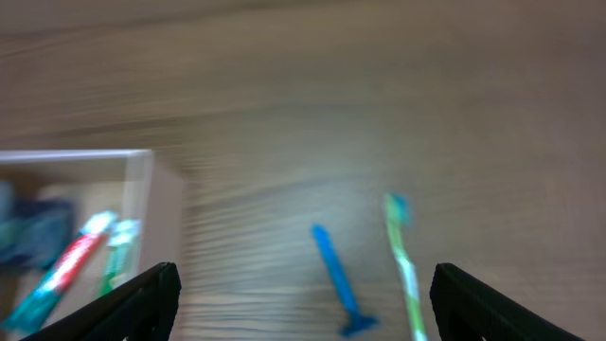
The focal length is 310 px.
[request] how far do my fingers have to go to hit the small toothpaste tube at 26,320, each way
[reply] You'd move 28.6 centimeters to the left, 20.4 centimeters down and 14.9 centimeters forward.
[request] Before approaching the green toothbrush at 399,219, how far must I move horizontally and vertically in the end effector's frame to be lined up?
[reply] Aligning the claw with the green toothbrush at 399,219 in the gripper's own frame takes 10.8 centimeters to the right and 12.1 centimeters down.
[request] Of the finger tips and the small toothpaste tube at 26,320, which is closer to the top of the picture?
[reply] The finger tips are nearer the top of the picture than the small toothpaste tube at 26,320.
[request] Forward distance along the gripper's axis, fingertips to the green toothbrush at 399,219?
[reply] About 21.7 centimeters, forward only.
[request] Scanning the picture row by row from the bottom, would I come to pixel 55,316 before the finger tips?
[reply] Yes.
